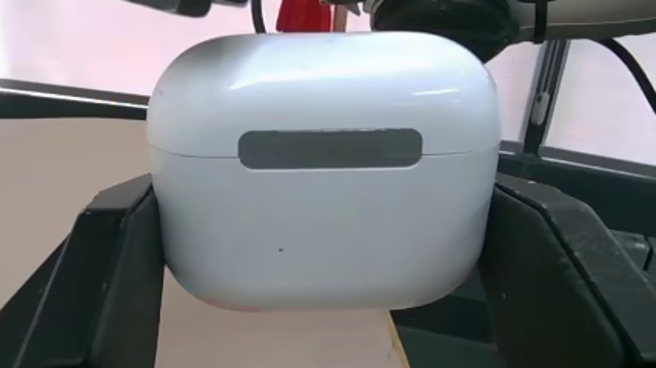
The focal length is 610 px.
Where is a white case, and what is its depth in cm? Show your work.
Pixel: (305, 196)
Edges: (153, 172), (495, 169)
Size in pixels = √((495 - 153)² + (172 - 169)²) = 342 px
Actual size ≈ 4.9 cm
Distance = focal length · actual size / size in pixels = 610 · 4.9 / 342 = 8.7 cm
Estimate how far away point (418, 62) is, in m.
0.083
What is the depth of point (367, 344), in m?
0.354
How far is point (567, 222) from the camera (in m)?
0.078
